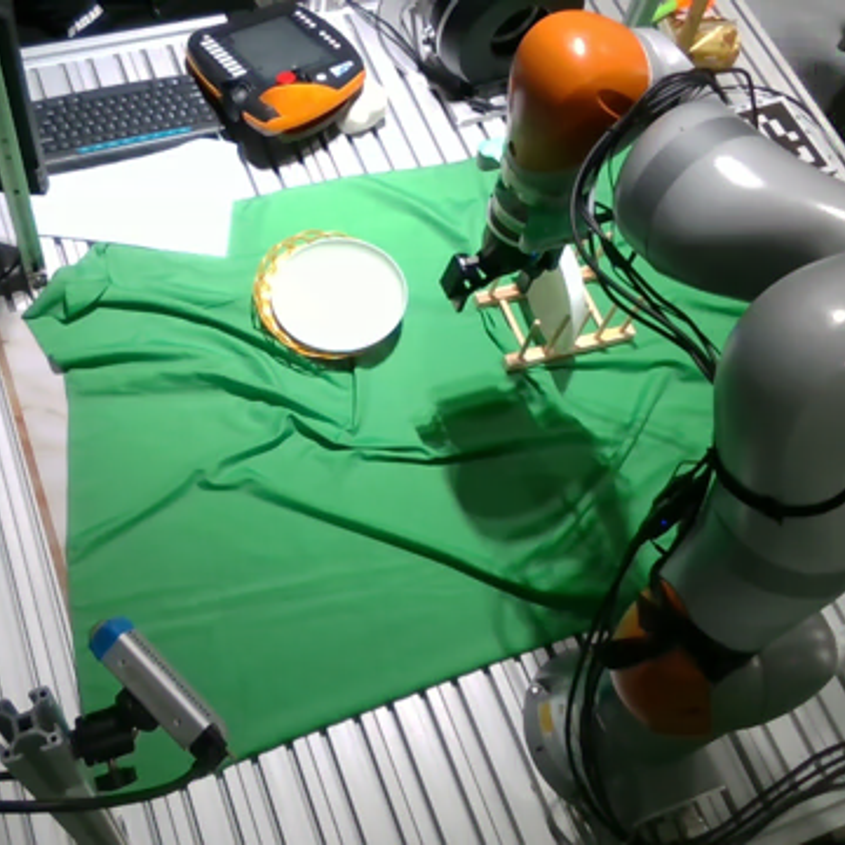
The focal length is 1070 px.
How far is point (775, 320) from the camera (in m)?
0.717
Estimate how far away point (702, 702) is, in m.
0.934
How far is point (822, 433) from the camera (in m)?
0.714
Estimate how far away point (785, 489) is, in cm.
76.8
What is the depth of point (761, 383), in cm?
71.8
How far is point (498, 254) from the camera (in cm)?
120.9
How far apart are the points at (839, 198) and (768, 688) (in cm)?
43.2
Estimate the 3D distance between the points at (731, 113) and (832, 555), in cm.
36.0
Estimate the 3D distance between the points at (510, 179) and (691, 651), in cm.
50.0
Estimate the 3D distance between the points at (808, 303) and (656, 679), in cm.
38.6
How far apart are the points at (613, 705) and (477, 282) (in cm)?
51.6
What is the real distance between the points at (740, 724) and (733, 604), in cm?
13.9
